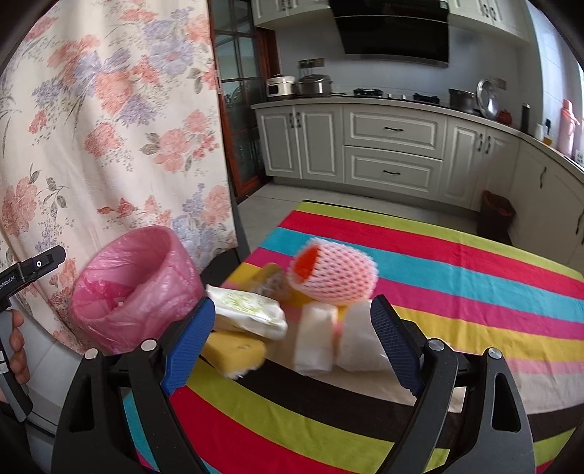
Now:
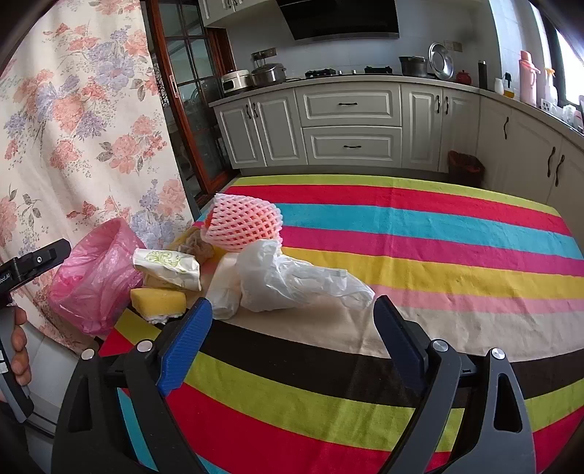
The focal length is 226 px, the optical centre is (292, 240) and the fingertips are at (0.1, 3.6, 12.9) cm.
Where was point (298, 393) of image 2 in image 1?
[389, 446]
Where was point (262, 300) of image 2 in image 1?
[365, 364]
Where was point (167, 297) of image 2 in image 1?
[248, 351]
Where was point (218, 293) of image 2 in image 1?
[314, 352]
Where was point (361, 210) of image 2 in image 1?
[436, 266]
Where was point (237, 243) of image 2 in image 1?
[332, 295]
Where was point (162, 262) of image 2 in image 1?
[242, 308]
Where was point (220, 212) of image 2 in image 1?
[323, 263]
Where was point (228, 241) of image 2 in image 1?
[323, 293]
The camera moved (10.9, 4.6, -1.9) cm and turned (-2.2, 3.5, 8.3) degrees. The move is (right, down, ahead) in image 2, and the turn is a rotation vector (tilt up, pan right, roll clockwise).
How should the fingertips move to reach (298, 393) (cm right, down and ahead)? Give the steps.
In image 1: (389, 446)
Lens distortion: too large to triangulate
Depth ~ 16.8 cm
Right of the camera ~ 0.5 cm
Down from the camera ~ 13.7 cm
From the fingertips = (right, down, depth) - fingertips = (0.5, 13.7, 16.8) - (0.1, 3.6, 12.9) = (0.4, 10.1, 3.9) cm
If I closed now, would that point be between the fingertips? no
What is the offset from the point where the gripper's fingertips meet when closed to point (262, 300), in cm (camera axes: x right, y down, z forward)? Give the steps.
In image 1: (365, 364)
Lens distortion: too large to triangulate
Depth ~ 21.5 cm
Right of the camera ~ -3.0 cm
Down from the camera ~ 5.9 cm
From the fingertips = (right, down, depth) - fingertips = (-3.0, 5.9, 21.5) - (0.1, 3.6, 12.9) = (-3.1, 2.3, 8.6) cm
If I closed now, would that point be between the fingertips? no
